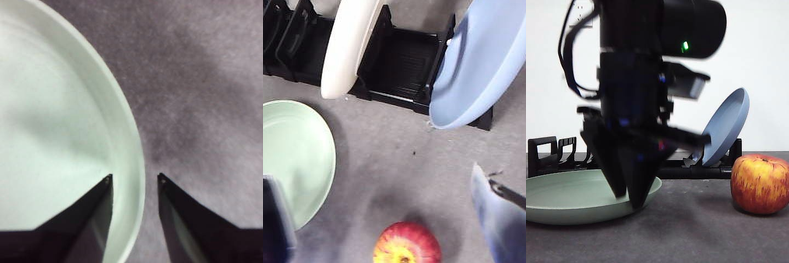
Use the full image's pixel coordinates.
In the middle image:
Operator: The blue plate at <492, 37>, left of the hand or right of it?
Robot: Right, I think.
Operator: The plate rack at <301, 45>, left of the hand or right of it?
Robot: Left, I think.
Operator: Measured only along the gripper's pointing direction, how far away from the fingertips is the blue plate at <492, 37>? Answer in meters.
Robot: Looks like 0.290 m.
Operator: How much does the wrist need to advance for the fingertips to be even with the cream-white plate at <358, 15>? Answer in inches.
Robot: The cream-white plate at <358, 15> is 9.4 in ahead.
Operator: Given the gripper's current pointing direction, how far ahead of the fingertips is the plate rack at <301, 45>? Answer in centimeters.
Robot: 44.0 cm along the approach axis.
